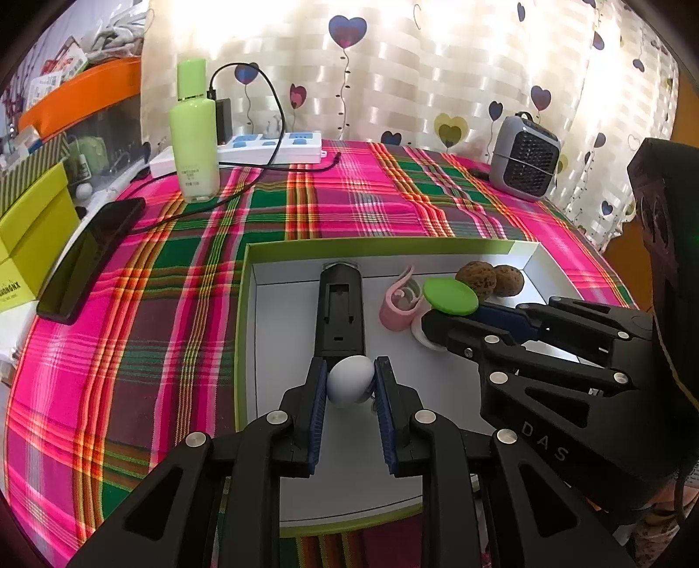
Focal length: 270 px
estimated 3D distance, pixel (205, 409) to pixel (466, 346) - 5in
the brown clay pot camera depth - Not visible
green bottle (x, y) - (194, 140)
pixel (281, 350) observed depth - 6in
